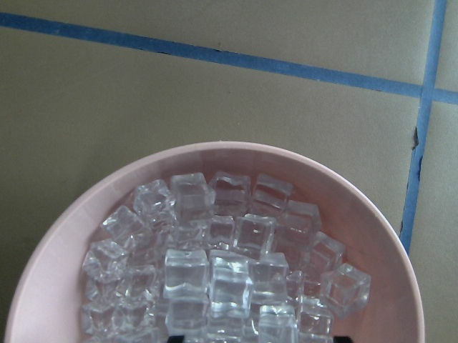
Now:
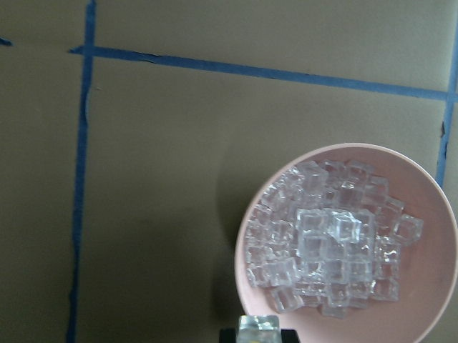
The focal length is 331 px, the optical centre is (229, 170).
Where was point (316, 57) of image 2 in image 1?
[230, 26]
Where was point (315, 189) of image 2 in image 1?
[198, 218]
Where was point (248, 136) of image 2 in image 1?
[125, 135]
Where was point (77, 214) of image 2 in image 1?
out of view
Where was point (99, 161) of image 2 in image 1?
out of view
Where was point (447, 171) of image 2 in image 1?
[423, 199]
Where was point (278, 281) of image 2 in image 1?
out of view
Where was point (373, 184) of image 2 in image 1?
[295, 214]
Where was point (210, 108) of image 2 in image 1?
[69, 91]
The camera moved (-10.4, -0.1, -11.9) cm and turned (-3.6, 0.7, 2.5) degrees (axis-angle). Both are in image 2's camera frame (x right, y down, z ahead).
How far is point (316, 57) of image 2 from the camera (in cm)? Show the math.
In image 1: (230, 26)
Lens distortion: small
Without the rotation = (230, 26) rotated by (3.6, -0.7, -2.5) degrees = (219, 1)
Disparity in x = 219 − 316 = -97 px
Pixels from centre = 219 − 229 = -10 px
Depth = (focal length × move right − pixels from centre × move ahead) / disparity = (331 × (-10.4) − (-10) × (-11.9)) / (-97) = (-3442.4 − 119) / (-97) = -3561.4 / (-97) = 36.7 cm
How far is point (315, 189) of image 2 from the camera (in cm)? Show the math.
In image 1: (198, 218)
Lens distortion: small
Without the rotation = (198, 218) rotated by (3.6, -0.7, -2.5) degrees = (196, 198)
Disparity in x = 196 − 315 = -119 px
Pixels from centre = 196 − 229 = -33 px
Depth = (focal length × move right − pixels from centre × move ahead) / disparity = (331 × (-10.4) − (-33) × (-11.9)) / (-119) = (-3442.4 − 392.7) / (-119) = -3835.1 / (-119) = 32.2 cm
